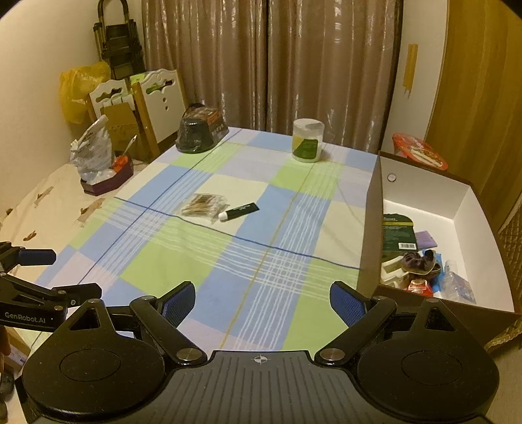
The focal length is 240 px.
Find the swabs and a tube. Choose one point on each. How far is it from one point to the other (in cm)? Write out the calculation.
Swabs: pixel (204, 204), depth ≈ 47.4 cm
Tube: pixel (239, 211), depth ≈ 48.0 cm
Difference across the image ≈ 7.0 cm
Depth difference = 48.0 - 47.4 = 0.6 cm
Distance = √(difference across the image² + depth difference²) = √(7.0² + 0.6²) = 7.0 cm
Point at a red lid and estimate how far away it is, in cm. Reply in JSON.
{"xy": [419, 153], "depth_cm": 51.0}
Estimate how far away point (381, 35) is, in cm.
94.0
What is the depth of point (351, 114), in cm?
137.4
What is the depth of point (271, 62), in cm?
130.1
